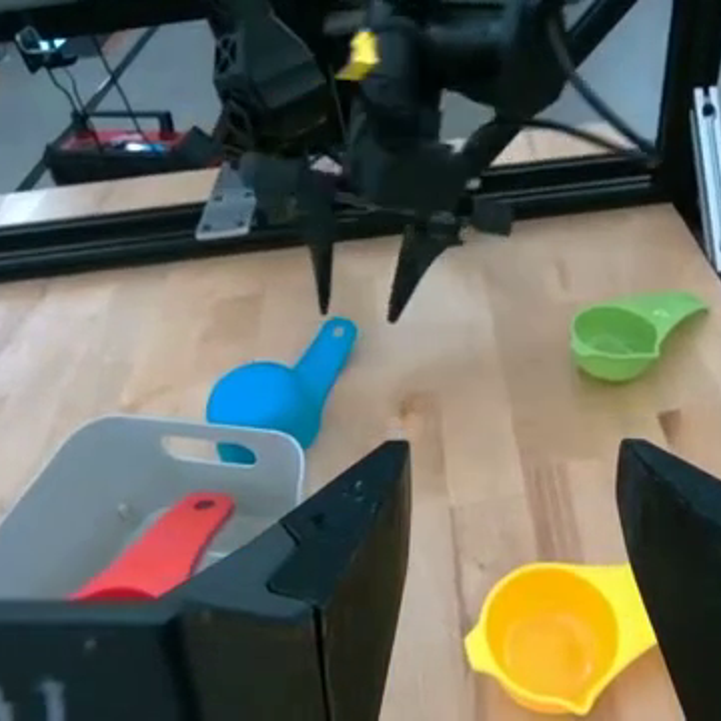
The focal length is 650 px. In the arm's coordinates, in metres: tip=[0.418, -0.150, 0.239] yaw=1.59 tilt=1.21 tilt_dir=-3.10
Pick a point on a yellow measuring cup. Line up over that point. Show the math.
Yellow measuring cup: pixel (559, 633)
Going straight down, the gripper lands: below the picture
Offset right in the picture ≈ 0.028 m
Offset up in the picture ≈ 0.085 m
Picture right, in the arm's axes = (cos(yaw), sin(yaw)) = (cos(1.59), sin(1.59)) = (-0.019, 1.000)
Picture up, in the arm's axes = (-sin(yaw), cos(yaw)) = (-1.000, -0.019)
Move = offset right × picture right + offset up × picture up = 0.028 × (-0.019, 1.000) + 0.085 × (-1.000, -0.019) = (-0.086, 0.026) m
Goal = tip + move = (0.418, -0.150) + (-0.086, 0.026) = (0.332, -0.124) m
Distance to move = √((-0.086)² + 0.026²) = 0.090 m
Lined up before the move (within 0.02 m)? 0.090 ≥ 0.02, so no
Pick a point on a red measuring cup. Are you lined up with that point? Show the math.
Red measuring cup: pixel (155, 563)
Going straight down, the gripper lands: below the picture
Offset right in the picture ≈ -0.163 m
Offset up in the picture ≈ 0.100 m
Picture right, in the arm's axes = (cos(yaw), sin(yaw)) = (cos(1.59), sin(1.59)) = (-0.019, 1.000)
Picture up, in the arm's axes = (-sin(yaw), cos(yaw)) = (-1.000, -0.019)
Move = offset right × picture right + offset up × picture up = -0.163 × (-0.019, 1.000) + 0.100 × (-1.000, -0.019) = (-0.097, -0.165) m
Goal = tip + move = (0.418, -0.150) + (-0.097, -0.165) = (0.321, -0.315) m
Distance to move = √((-0.097)² + (-0.165)²) = 0.191 m
Lined up (within 0.02 m)? 0.191 ≥ 0.02, so no
